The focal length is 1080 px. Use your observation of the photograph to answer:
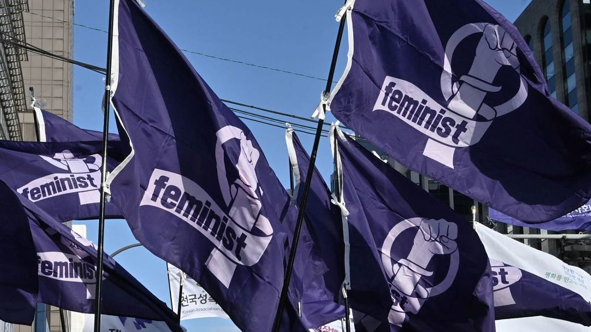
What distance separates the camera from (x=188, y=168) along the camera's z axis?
29.6ft

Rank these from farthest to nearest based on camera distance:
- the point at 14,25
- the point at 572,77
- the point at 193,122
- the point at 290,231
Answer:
the point at 572,77, the point at 14,25, the point at 290,231, the point at 193,122

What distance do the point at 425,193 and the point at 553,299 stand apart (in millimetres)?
3560

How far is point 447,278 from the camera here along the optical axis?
10.7 meters

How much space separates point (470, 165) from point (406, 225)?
1.79 m

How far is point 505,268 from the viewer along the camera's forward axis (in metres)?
14.5

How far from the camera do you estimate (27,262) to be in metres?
10.5

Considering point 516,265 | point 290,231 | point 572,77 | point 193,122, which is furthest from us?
point 572,77

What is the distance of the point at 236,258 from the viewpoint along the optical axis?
8.95 metres

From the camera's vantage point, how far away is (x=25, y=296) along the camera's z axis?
1050 centimetres

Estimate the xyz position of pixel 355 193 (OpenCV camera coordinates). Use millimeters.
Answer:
(600, 271, 10794)

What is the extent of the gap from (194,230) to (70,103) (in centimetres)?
6914

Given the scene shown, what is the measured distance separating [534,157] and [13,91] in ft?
115

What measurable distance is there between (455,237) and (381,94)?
2270 mm

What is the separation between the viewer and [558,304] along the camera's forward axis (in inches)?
538

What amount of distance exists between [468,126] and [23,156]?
19.4ft

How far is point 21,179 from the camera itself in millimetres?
12780

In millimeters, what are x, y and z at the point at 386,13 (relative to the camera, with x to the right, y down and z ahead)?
(786, -1317, 9368)

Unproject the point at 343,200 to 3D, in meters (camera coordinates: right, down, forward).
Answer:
(0.46, 0.33, 10.53)

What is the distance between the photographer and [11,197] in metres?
10.3

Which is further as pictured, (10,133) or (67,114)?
(67,114)

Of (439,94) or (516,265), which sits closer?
(439,94)

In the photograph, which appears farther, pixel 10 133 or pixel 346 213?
pixel 10 133
